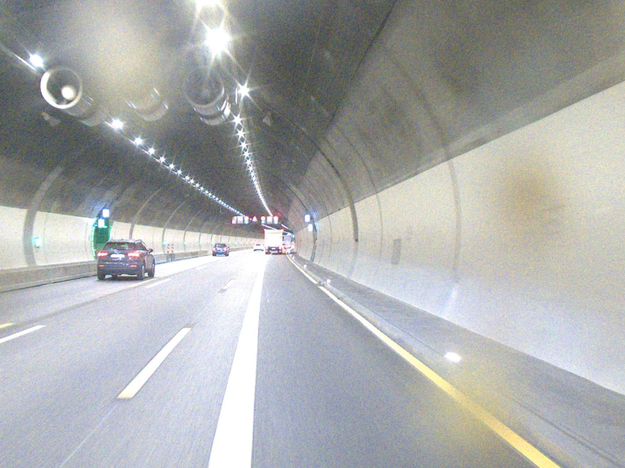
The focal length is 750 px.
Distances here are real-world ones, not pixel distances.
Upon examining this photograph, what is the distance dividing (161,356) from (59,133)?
27.4 m

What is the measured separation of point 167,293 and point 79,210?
28691mm

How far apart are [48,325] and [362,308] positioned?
22.9 ft

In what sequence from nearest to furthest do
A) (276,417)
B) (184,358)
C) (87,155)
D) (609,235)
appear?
1. (276,417)
2. (609,235)
3. (184,358)
4. (87,155)

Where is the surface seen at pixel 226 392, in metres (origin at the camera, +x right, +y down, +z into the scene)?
(-0.93, 1.64, 8.13)

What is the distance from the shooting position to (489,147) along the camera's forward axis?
12427 mm

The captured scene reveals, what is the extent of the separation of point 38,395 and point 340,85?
13.7 m

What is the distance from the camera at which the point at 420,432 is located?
6423 mm

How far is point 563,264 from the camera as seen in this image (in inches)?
385

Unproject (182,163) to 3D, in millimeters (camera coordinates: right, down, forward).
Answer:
(-10823, -5580, 62351)

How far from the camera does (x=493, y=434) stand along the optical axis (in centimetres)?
644

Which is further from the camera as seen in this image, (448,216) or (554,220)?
(448,216)

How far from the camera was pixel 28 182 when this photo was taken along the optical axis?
123 feet

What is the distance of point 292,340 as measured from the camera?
1248cm

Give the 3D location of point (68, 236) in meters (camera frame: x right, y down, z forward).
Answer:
(-15.99, 0.15, 48.72)

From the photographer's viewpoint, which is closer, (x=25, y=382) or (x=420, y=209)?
(x=25, y=382)

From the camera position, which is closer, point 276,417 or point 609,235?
point 276,417

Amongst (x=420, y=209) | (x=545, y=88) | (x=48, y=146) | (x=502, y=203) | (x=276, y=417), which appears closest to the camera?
(x=276, y=417)

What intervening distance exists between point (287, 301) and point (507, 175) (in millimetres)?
9617

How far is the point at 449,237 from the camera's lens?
15860mm

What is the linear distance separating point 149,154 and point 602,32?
46648mm

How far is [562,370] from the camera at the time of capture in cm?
883

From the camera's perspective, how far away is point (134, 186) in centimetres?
5992
